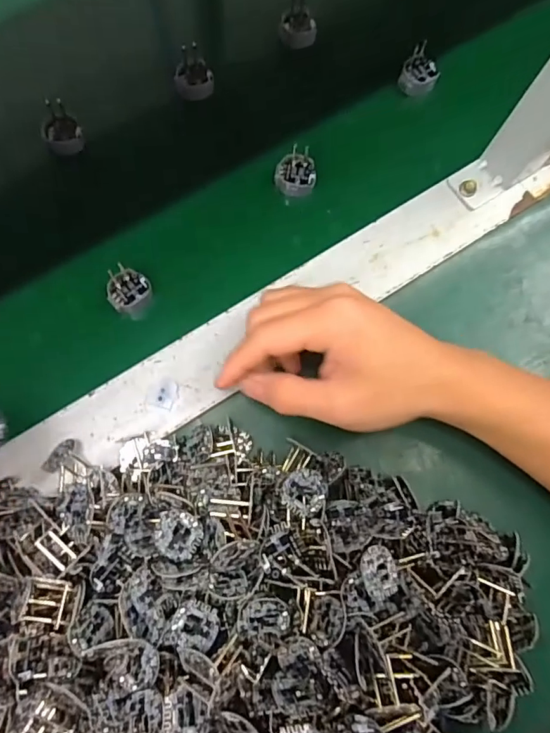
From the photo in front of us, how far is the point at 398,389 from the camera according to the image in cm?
26.9

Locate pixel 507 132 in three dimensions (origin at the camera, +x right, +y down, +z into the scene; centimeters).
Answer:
(15.0, -15.1, 33.5)

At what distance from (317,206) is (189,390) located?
0.168 metres

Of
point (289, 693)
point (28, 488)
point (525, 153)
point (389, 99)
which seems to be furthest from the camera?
point (389, 99)

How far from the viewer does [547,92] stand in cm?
30.1

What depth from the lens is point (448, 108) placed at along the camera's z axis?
15.14 inches

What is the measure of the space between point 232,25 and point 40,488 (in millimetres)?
622

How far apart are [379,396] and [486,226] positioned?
0.172m

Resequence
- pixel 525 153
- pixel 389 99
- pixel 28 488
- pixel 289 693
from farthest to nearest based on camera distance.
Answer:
pixel 389 99
pixel 525 153
pixel 28 488
pixel 289 693

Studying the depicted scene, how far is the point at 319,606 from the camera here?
24.8 centimetres

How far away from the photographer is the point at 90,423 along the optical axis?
12.10 inches

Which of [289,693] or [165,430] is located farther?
[165,430]

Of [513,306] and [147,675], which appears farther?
[513,306]

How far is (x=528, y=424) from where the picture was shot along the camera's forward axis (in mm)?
268

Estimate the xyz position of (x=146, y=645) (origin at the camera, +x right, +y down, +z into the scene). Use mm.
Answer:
(-63, 136, 237)

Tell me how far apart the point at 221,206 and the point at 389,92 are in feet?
0.526

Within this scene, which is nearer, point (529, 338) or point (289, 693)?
point (289, 693)

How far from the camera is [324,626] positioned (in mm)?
241

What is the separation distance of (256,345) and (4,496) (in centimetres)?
17.1

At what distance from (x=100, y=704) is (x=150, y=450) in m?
0.131

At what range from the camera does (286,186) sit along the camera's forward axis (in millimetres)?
365

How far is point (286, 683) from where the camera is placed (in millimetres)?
227

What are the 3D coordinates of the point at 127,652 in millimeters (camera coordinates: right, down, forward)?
(-72, 140, 238)
